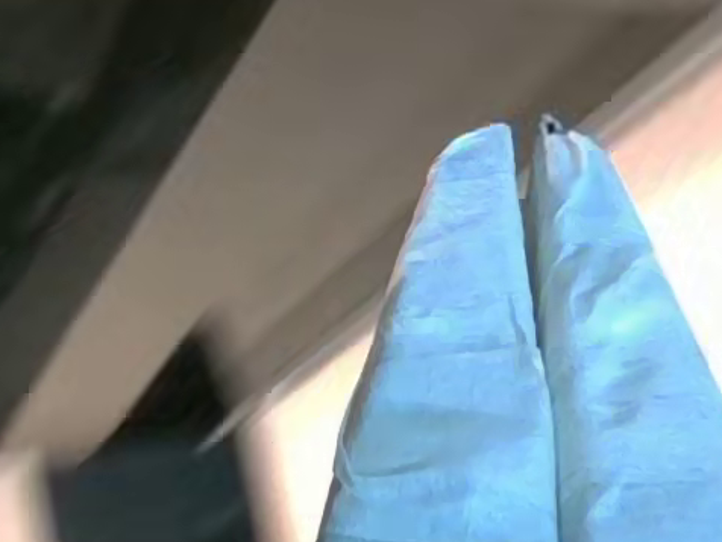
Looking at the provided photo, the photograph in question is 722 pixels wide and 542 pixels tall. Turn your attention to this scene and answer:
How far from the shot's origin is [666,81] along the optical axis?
0.31 m

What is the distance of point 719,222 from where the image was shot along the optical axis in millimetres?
301

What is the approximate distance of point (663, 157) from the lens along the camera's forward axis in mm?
316

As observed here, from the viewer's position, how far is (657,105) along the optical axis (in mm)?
317

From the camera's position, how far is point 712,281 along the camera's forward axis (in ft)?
1.00

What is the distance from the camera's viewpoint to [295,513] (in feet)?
1.62
